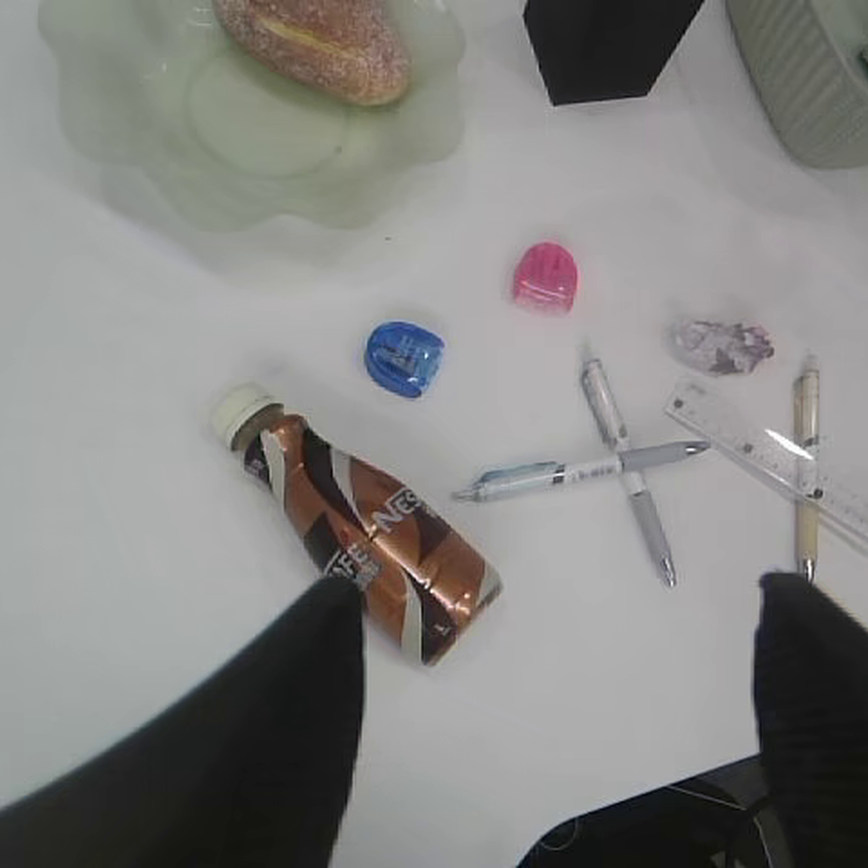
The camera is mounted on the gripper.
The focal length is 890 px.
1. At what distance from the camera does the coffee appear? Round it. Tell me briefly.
Close to 16 inches.
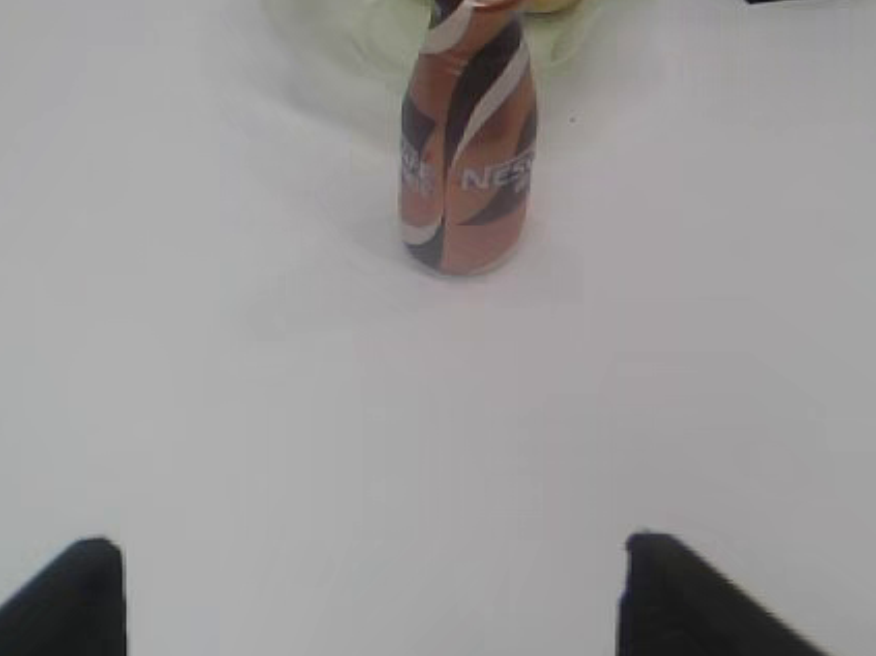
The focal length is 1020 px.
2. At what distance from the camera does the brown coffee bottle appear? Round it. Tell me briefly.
Close to 16 inches.
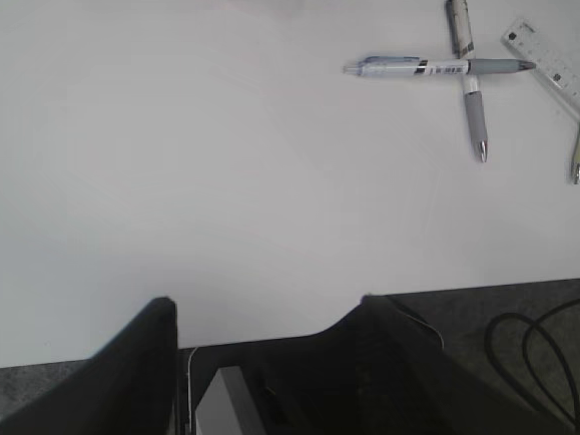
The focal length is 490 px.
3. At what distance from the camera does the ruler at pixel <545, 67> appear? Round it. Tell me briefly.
Close to 16 inches.
